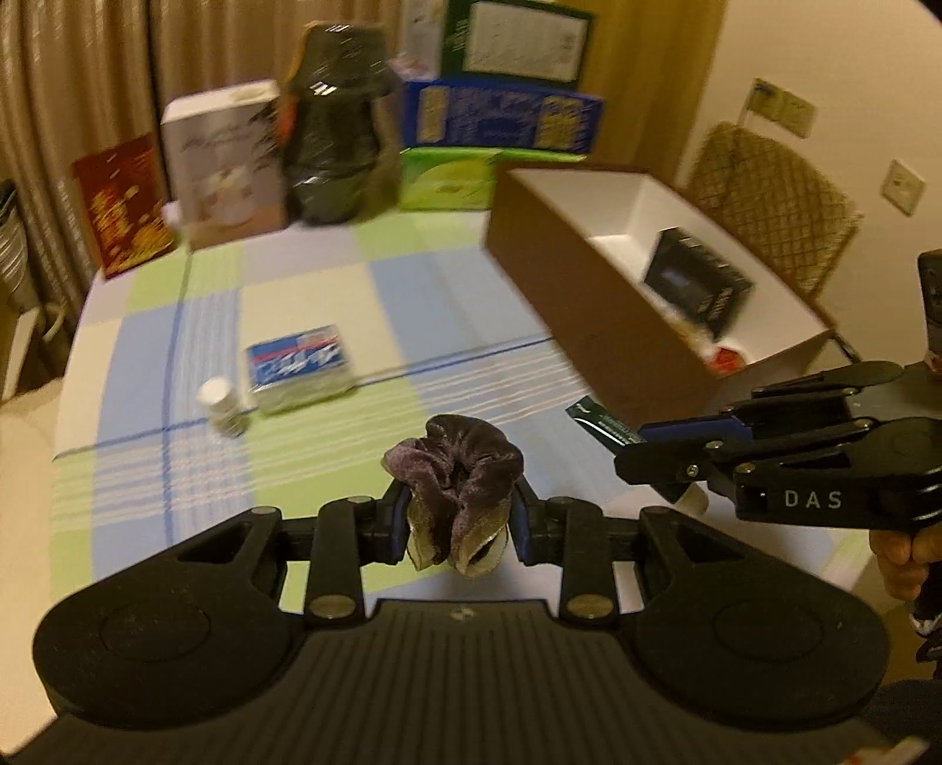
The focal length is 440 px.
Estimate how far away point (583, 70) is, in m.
0.475
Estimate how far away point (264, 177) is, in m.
0.451
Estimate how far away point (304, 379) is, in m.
0.328
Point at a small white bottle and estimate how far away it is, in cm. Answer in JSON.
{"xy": [221, 406], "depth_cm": 28.8}
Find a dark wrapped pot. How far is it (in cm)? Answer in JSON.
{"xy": [338, 118], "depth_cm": 43.4}
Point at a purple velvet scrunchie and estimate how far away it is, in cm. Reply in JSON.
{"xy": [456, 465], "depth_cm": 13.9}
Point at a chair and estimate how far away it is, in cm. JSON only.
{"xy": [765, 200], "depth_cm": 74.5}
